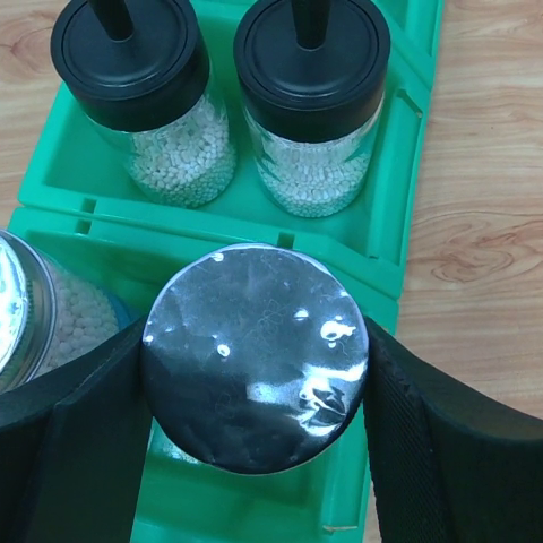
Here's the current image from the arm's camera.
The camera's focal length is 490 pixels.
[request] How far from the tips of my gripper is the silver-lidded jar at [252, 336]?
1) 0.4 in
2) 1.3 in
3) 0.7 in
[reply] 2) 1.3 in
